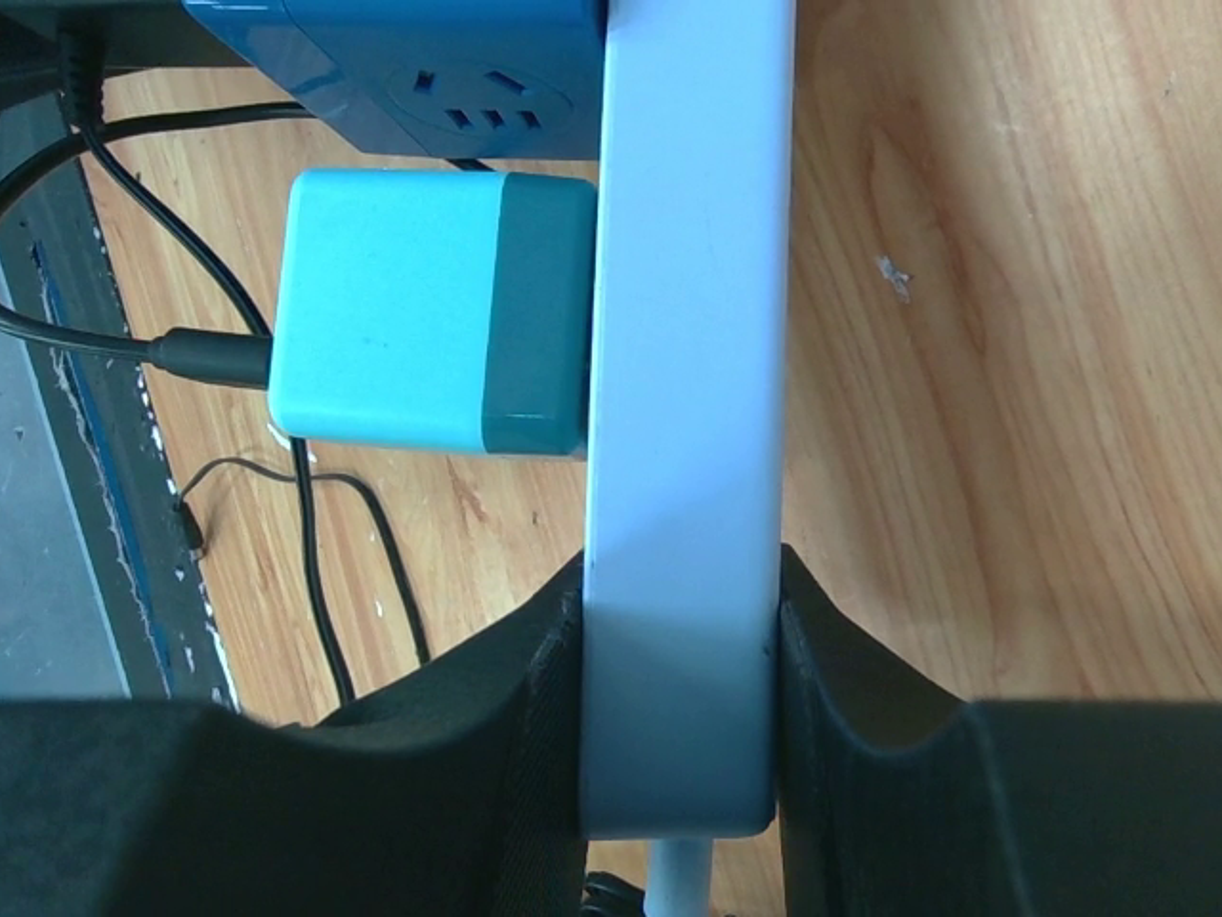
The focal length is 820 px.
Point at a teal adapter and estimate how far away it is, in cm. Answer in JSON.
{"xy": [430, 358], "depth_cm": 11.3}
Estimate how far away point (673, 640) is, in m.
0.110
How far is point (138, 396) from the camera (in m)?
0.375
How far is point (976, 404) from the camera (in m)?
0.156
